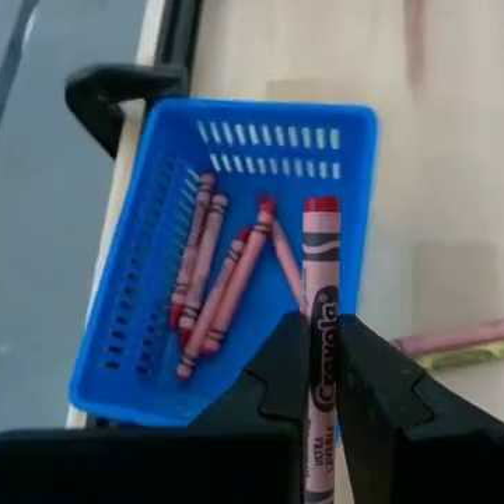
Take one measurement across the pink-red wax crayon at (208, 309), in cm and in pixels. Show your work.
True size ≈ 8.5 cm
Opposite edges: (180, 378), (242, 230)
Size in the image = sqrt((242 - 180)^2 + (378 - 230)^2) = 160 px
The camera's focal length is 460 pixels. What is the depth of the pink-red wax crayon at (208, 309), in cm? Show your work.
Depth = focal length * true size / size in the image = 460 * 8.5 / 160 = 24.4 cm
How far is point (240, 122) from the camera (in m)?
0.229
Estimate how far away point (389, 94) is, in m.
0.274
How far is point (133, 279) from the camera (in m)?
0.219
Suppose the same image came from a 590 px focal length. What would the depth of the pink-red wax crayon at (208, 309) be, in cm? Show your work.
Depth = focal length * true size / size in the image = 590 * 8.5 / 160 = 31.3 cm
